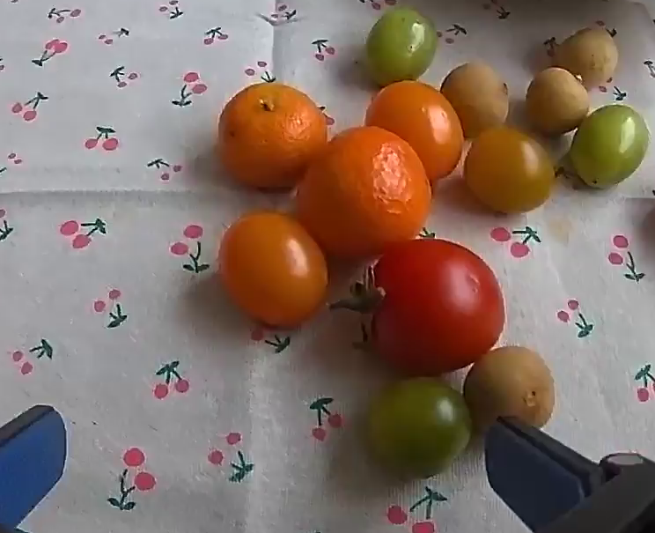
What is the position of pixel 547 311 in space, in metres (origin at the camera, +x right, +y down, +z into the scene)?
(0.072, 0.015, 0.207)

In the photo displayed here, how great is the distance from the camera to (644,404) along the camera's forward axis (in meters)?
0.189

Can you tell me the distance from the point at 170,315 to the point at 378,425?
7.6cm

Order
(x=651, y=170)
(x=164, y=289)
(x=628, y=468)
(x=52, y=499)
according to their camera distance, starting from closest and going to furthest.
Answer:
(x=628, y=468)
(x=52, y=499)
(x=164, y=289)
(x=651, y=170)

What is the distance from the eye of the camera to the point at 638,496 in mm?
81

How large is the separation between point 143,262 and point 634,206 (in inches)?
7.08

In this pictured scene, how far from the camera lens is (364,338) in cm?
20.2

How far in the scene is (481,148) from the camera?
0.216m

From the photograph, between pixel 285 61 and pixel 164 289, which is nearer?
pixel 164 289

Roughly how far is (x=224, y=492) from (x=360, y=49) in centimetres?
18.6

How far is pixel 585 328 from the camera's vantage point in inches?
8.01

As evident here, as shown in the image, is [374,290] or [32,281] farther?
[32,281]

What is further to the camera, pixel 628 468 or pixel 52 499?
pixel 52 499

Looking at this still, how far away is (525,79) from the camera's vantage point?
0.261 meters

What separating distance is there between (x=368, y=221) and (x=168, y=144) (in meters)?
0.094

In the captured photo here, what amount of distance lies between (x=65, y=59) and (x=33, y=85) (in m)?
0.019

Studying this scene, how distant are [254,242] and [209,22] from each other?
0.460ft

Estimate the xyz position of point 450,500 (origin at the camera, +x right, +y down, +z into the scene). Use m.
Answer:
(0.036, 0.066, 0.176)

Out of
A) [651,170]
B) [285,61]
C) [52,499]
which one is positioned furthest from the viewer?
[285,61]

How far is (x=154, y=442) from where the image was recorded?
18.3 cm

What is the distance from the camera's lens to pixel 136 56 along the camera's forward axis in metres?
0.268

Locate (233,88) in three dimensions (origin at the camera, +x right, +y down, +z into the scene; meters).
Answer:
(-0.037, -0.072, 0.256)

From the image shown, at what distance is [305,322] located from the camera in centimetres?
20.4
